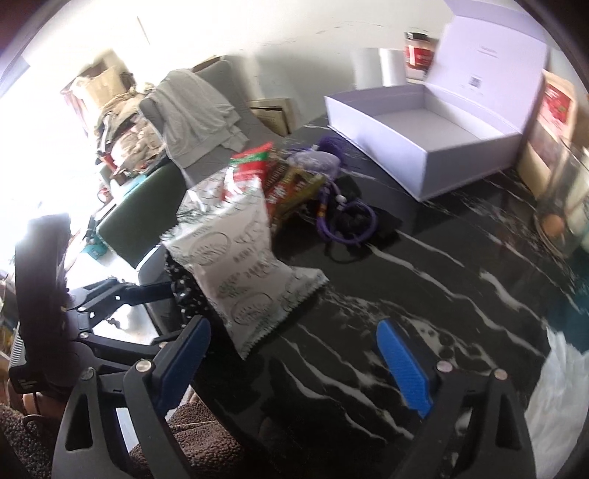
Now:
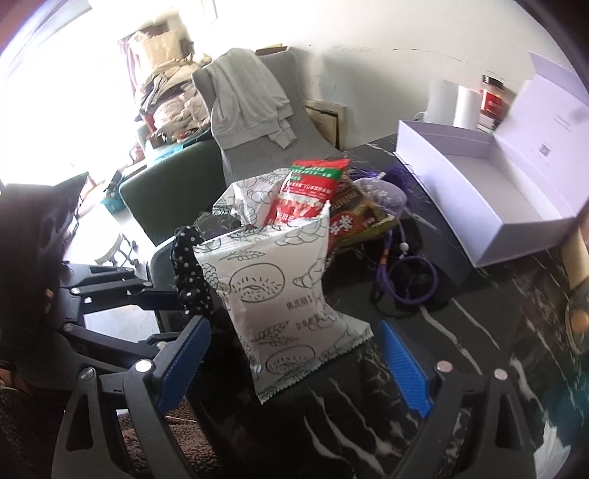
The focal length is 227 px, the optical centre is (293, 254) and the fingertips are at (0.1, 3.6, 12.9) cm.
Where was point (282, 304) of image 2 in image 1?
[230, 259]
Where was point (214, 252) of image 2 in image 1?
[177, 238]
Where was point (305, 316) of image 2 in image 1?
[250, 265]
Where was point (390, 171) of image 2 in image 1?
[323, 141]
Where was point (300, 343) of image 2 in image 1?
[255, 291]
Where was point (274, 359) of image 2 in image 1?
[237, 310]
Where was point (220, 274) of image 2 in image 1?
[183, 251]
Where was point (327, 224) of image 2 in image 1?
[260, 194]
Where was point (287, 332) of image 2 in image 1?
[240, 283]
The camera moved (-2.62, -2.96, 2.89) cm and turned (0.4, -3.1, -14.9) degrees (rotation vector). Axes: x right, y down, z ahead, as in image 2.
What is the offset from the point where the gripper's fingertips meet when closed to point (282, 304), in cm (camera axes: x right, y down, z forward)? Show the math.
In image 1: (230, 259)
Lens distortion: small
Without the rotation = (230, 259) rotated by (-0.4, 3.1, 14.9) degrees = (244, 246)
Parallax in y = 246 - 304 = -58 px
Pixels from centre = 246 - 254 = -8 px
Depth = (focal length × move down - pixels from centre × move ahead) / parallax = (227 × (-2.96) - (-8) × 2.89) / (-58) = (-671.92 - (-23.12)) / (-58) = -648.8 / (-58) = 11.2 cm
Right of the camera = (x - centre x) × depth / focal length = (282 - 293) × 11.2 / 227 = -0.5 cm
Down from the camera = (y - centre y) × depth / focal length = (304 - 254) × 11.2 / 227 = 2.5 cm
From the fingertips = (right, down, depth) - fingertips = (-0.5, 2.5, 11.2) - (0.1, 3.6, 12.9) = (-0.6, -1.1, -1.7) cm
Is that point where the fingertips would close? maybe
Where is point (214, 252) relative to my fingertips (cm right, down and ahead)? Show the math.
In image 1: (177, 238)
Lens distortion: too large to triangulate
Depth by eye ≈ 12.4 cm
Right of the camera ≈ -4.5 cm
Down from the camera ≈ -0.1 cm
From the fingertips = (right, down, depth) - fingertips = (-4.5, -0.1, 12.4) - (0.1, 3.6, 12.9) = (-4.6, -3.7, -0.5) cm
Is that point where the fingertips would close? no
